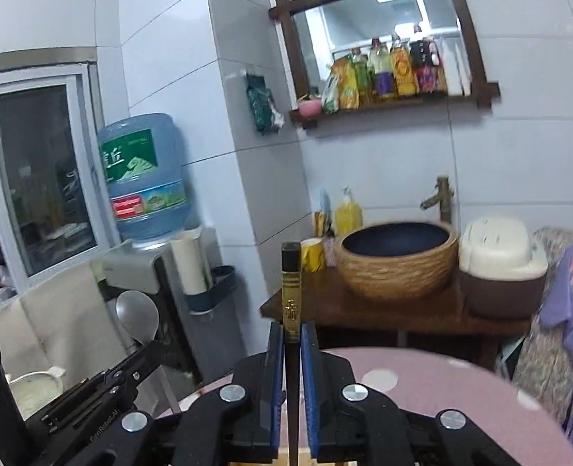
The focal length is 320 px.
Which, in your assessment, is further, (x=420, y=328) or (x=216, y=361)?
(x=216, y=361)

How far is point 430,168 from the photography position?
102.6 cm

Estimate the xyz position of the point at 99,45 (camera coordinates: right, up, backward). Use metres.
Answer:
(-0.742, 0.760, -0.943)

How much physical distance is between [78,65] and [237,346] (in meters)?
1.25

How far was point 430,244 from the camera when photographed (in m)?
0.93

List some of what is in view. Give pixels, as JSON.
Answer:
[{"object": "gold band", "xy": [290, 294]}]

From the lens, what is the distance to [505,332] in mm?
605

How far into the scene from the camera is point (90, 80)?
939 millimetres

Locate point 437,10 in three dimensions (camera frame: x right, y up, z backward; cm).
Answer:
(52.0, 79.2, -81.7)

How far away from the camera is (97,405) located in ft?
0.44

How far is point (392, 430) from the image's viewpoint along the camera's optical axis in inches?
2.41

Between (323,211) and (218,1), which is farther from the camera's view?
(323,211)

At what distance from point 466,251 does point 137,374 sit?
0.70 meters

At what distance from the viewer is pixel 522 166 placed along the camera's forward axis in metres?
0.85

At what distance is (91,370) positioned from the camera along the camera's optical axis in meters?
0.90

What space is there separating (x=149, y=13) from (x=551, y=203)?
161.4 centimetres

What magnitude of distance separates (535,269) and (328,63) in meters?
0.98

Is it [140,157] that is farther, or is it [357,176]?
[357,176]
